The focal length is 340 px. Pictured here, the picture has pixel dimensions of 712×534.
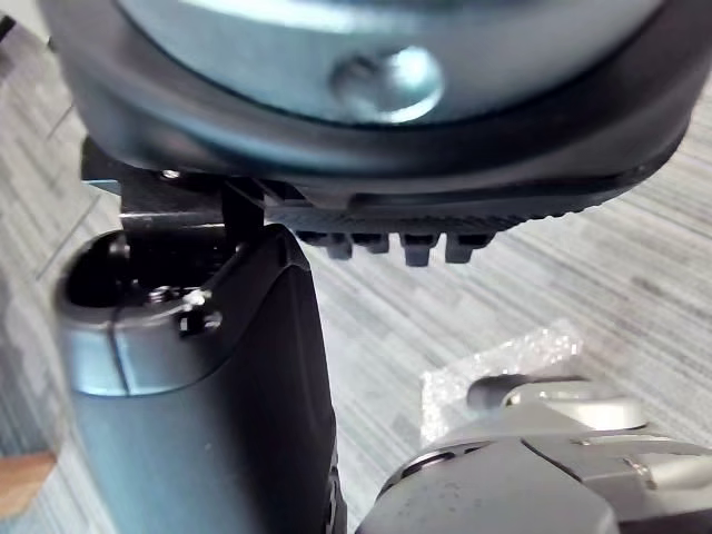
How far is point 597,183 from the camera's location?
0.202 feet

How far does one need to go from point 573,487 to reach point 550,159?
10.7 centimetres

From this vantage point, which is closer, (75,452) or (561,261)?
(561,261)

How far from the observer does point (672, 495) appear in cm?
10.1

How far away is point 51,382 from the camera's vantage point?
3.025 ft

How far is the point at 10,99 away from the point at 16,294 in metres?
0.655

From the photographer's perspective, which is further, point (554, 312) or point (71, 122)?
point (71, 122)

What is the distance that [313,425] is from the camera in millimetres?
76

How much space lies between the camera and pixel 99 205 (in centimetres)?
92.2

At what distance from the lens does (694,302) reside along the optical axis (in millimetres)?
498

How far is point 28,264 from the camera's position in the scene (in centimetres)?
98.6

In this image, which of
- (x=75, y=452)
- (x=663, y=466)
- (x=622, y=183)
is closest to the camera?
(x=622, y=183)

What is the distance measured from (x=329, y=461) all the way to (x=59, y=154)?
1.320 meters

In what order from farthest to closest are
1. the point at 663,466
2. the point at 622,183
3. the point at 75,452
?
1. the point at 75,452
2. the point at 663,466
3. the point at 622,183

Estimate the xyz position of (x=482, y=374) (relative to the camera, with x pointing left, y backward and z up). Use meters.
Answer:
(-0.214, -0.603, -0.185)

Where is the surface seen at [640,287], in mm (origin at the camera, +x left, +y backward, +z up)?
(-430, -520, -26)

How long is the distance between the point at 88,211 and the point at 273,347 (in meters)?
1.159

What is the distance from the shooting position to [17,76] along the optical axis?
107.6 cm

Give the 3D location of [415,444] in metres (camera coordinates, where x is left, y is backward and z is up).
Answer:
(-0.099, -0.634, -0.327)

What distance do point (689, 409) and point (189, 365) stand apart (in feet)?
2.290

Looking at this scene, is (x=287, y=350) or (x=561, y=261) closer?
(x=287, y=350)

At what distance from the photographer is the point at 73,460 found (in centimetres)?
87.9

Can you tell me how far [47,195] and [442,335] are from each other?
3.901ft
